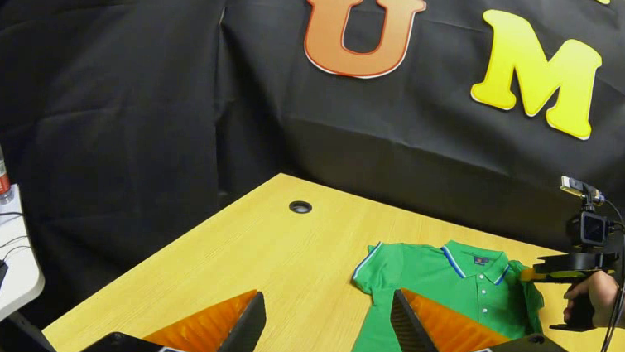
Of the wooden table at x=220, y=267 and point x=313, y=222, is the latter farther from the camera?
yes

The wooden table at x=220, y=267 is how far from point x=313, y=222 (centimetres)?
23.9 centimetres

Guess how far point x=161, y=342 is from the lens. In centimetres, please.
7.6 centimetres

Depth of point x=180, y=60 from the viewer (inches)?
23.8 inches

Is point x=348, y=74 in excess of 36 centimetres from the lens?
yes

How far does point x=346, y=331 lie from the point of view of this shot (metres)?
0.293 metres

